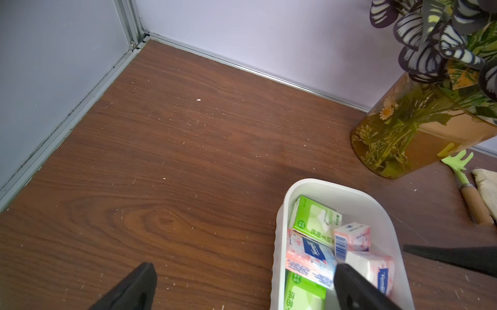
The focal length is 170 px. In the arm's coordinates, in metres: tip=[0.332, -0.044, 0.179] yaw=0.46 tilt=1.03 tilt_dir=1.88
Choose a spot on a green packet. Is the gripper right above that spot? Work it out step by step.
Green packet: pixel (314, 220)
Where the gripper would land: (219, 274)
Gap right in the picture ≈ 0.134 m
Gap up in the picture ≈ 0.066 m
Picture right, in the arm's axes = (cos(yaw), sin(yaw)) = (cos(0.46), sin(0.46)) = (0.896, 0.444)
Picture up, in the arm's axes = (-sin(yaw), cos(yaw)) = (-0.444, 0.896)
Move = gap right · picture right + gap up · picture up = 0.134 · (0.896, 0.444) + 0.066 · (-0.444, 0.896) = (0.091, 0.119) m
New position = tip + move = (0.332, -0.044) + (0.091, 0.119) = (0.423, 0.075) m
Length of the move = √(0.091² + 0.119²) = 0.150 m
Lined up (within 0.02 m)? 0.150 ≥ 0.02, so no
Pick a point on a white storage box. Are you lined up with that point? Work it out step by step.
White storage box: pixel (359, 209)
Where the gripper would land: (219, 274)
Gap right in the picture ≈ 0.201 m
Gap up in the picture ≈ 0.080 m
Picture right, in the arm's axes = (cos(yaw), sin(yaw)) = (cos(0.46), sin(0.46)) = (0.896, 0.444)
Picture up, in the arm's axes = (-sin(yaw), cos(yaw)) = (-0.444, 0.896)
Move = gap right · picture right + gap up · picture up = 0.201 · (0.896, 0.444) + 0.080 · (-0.444, 0.896) = (0.145, 0.161) m
New position = tip + move = (0.332, -0.044) + (0.145, 0.161) = (0.477, 0.117) m
Length of the move = √(0.145² + 0.161²) = 0.217 m
Lined up (within 0.02 m)? 0.217 ≥ 0.02, so no
